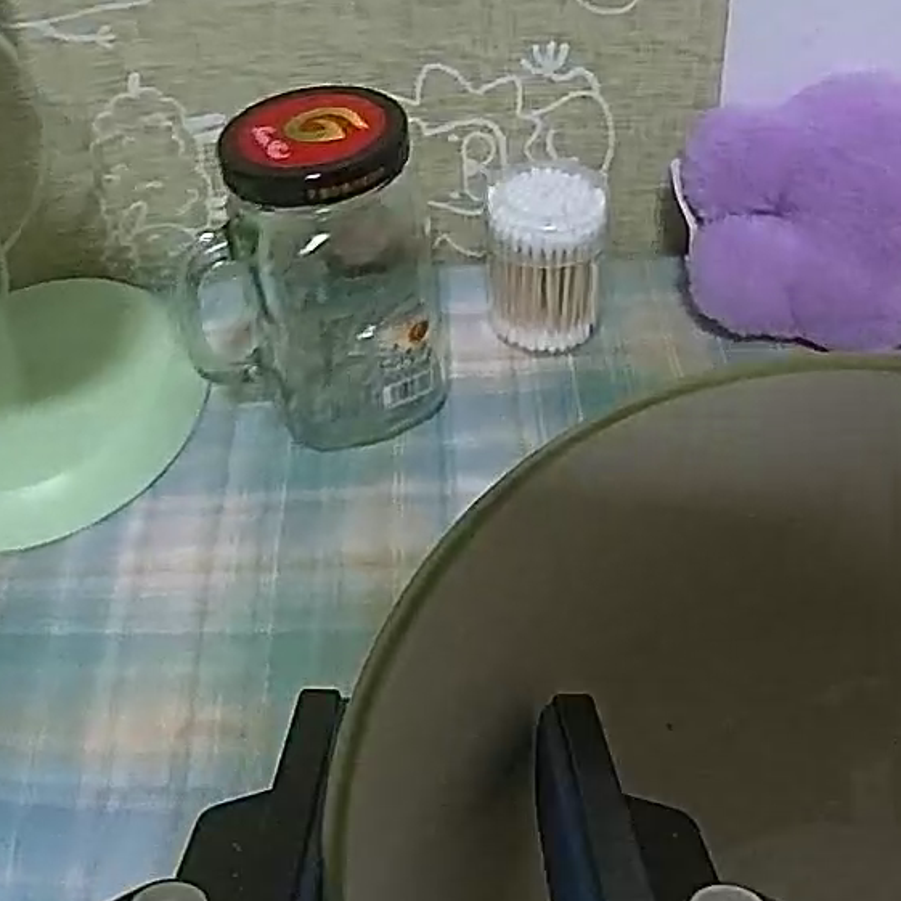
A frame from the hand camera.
**Question:** In a mirrored, selfie-style preview of this shot, which way from the black lid is the purple plush toy: left or right?
(A) right
(B) left
**Answer:** (B) left

**Question:** From the camera's view, can you rule out the black lid being to the right of the purple plush toy?
(A) no
(B) yes
**Answer:** (B) yes

